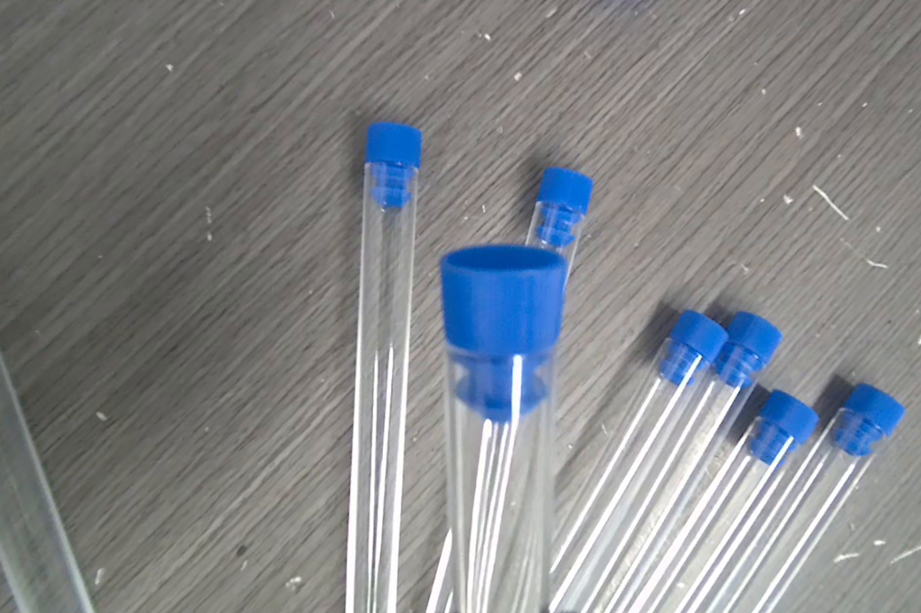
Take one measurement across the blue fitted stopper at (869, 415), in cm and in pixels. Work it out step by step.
Real size ≈ 2.1 cm
Edges: (847, 453), (883, 393)
Apparent size = √((883 - 847)² + (453 - 393)²) = 70 px
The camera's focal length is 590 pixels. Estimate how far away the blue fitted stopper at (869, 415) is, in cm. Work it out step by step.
Depth = focal length · real size / apparent size = 590 · 2.1 / 70 = 17.7 cm
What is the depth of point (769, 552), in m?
0.200
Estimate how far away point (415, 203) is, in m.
0.176
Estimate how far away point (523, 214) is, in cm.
18.5
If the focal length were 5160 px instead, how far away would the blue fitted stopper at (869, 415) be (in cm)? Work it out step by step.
Depth = focal length · real size / apparent size = 5160 · 2.1 / 70 = 154.8 cm
